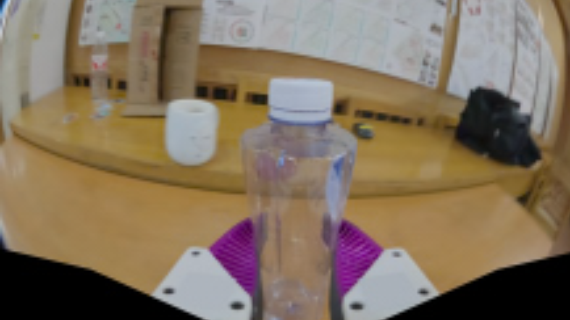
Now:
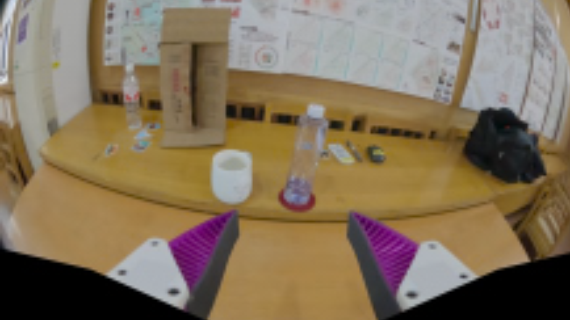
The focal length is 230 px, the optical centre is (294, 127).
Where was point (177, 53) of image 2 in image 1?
[149, 16]
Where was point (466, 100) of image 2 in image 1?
[452, 86]
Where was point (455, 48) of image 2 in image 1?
[437, 30]
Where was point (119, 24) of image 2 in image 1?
[99, 3]
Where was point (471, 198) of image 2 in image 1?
[474, 174]
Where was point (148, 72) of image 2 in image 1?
[120, 51]
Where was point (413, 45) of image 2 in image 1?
[395, 25]
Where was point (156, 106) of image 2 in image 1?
[124, 85]
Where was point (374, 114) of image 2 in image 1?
[357, 97]
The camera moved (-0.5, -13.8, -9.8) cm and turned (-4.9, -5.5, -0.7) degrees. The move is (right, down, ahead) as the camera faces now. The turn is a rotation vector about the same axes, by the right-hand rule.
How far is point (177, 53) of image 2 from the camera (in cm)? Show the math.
Same point in image 1: (149, 16)
Lens distortion: too large to triangulate
Estimated depth ≈ 59.1 cm
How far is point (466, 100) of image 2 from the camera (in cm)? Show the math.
Same point in image 1: (452, 86)
Lens distortion: too large to triangulate
Estimated depth ≈ 95.6 cm
